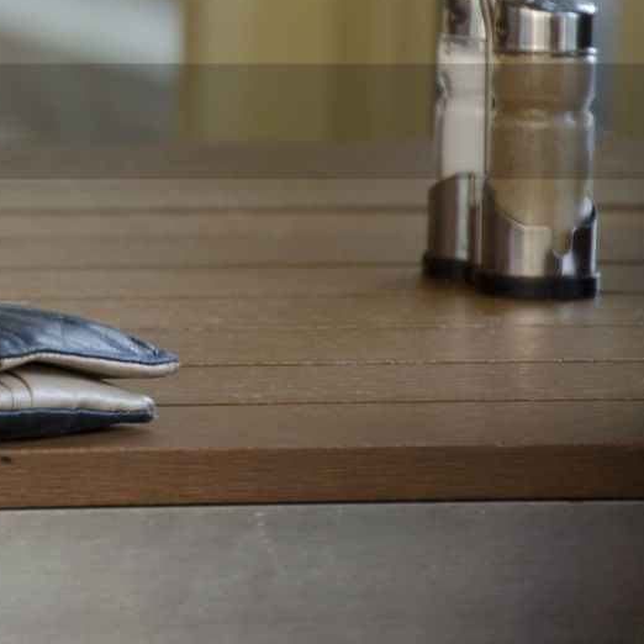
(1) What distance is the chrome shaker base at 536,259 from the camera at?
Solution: 99.1 centimeters
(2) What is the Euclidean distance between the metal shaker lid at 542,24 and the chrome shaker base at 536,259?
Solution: 8.6 centimeters
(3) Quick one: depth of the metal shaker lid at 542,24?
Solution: 95.3 centimeters
